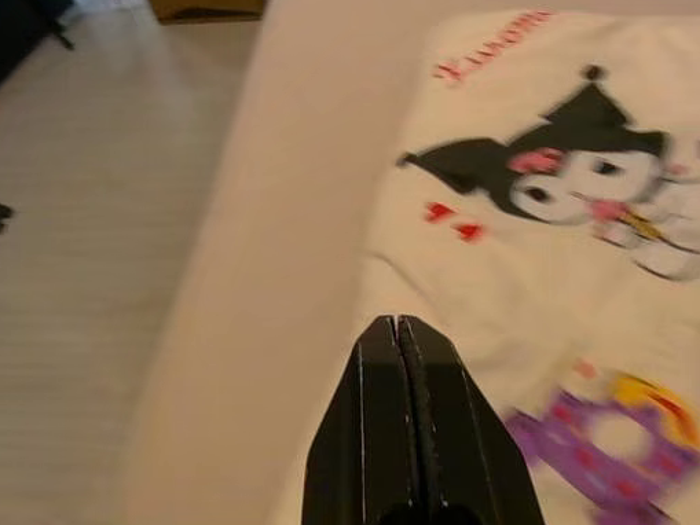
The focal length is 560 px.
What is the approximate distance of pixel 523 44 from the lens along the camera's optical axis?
595 mm

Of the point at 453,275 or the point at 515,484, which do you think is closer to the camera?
the point at 515,484

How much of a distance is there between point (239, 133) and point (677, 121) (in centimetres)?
51.9

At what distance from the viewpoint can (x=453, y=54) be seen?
61.7 cm

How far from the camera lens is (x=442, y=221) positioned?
19.09 inches

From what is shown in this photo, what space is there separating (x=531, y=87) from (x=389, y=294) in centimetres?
26.5

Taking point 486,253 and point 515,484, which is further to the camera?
point 486,253

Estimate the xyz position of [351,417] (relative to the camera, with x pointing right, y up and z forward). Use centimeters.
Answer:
(0.0, -2.2, 7.9)

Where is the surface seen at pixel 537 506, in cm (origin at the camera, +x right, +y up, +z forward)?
(2.3, -3.0, 6.8)

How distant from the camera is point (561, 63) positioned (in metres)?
0.568

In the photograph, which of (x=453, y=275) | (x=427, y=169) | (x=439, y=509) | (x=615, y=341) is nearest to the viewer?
(x=439, y=509)

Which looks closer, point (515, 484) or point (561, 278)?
point (515, 484)

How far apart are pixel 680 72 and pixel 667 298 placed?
260mm

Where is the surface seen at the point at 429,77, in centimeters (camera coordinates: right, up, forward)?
(9.0, 20.3, 61.4)

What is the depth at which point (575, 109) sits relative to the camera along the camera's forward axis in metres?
0.525

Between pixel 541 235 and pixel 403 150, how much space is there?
0.582 ft

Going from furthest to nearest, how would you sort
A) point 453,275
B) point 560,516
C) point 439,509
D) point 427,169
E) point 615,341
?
point 427,169, point 453,275, point 615,341, point 560,516, point 439,509

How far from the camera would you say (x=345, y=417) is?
0.261 feet

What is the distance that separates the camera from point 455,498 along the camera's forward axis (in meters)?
0.067

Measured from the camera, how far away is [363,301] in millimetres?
486

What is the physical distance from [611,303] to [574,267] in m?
0.037

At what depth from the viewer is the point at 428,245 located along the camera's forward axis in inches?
18.78

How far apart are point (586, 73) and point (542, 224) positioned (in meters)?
0.205
